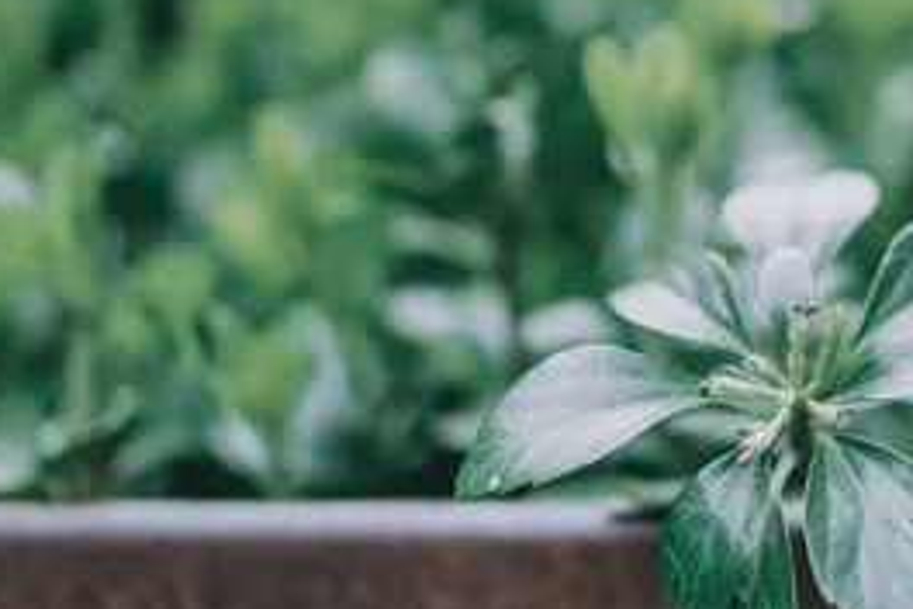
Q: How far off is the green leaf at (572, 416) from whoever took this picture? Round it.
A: approximately 0.58 m
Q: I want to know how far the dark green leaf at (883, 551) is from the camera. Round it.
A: approximately 0.56 m
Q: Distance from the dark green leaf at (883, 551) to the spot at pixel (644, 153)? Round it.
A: approximately 0.14 m
